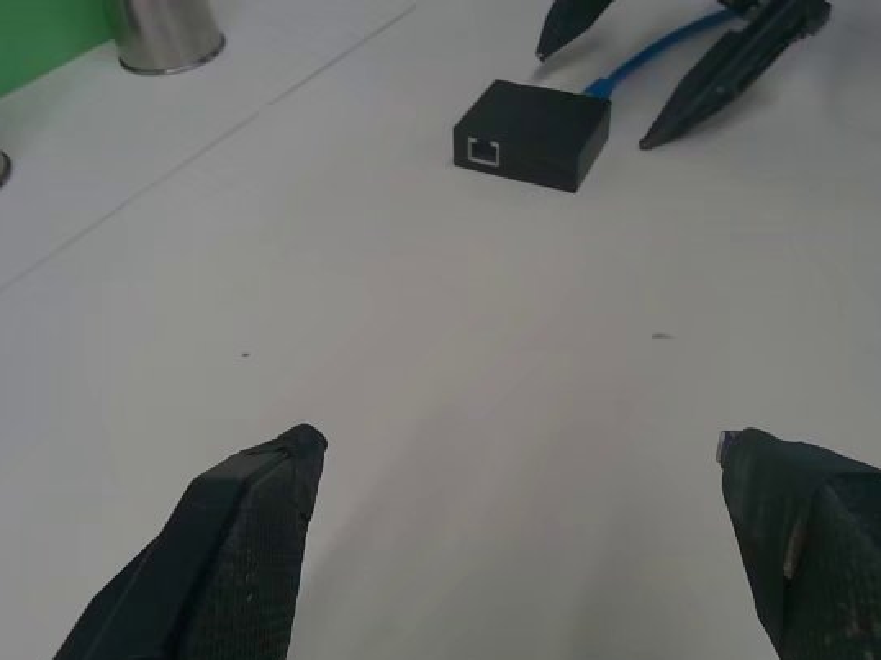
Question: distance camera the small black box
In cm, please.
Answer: 27.5 cm

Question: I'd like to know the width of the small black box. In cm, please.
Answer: 6.4 cm

